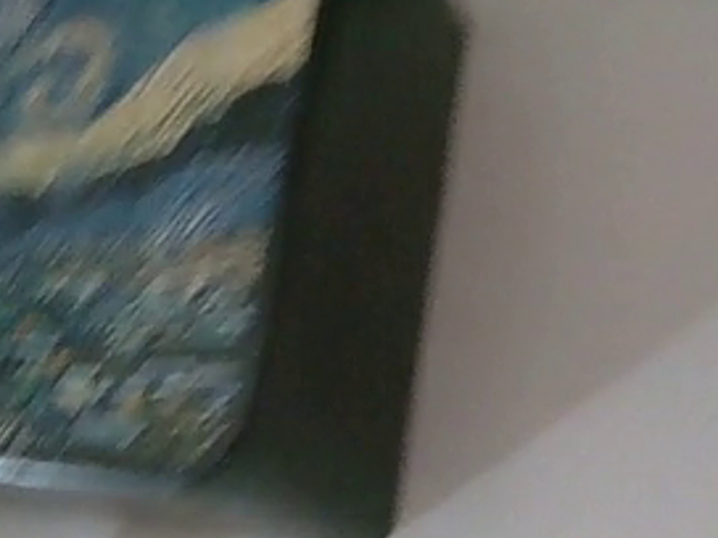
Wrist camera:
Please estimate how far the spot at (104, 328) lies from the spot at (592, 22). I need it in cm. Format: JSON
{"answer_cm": 17.2}

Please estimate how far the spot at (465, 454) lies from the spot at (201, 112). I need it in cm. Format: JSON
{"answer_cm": 11.0}

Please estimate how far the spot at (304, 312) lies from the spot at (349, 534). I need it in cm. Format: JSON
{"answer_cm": 6.7}

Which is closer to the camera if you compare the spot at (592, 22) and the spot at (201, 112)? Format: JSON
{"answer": "spot at (201, 112)"}

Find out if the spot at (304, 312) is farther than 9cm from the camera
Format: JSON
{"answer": true}

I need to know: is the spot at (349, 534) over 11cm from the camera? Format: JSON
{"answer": true}

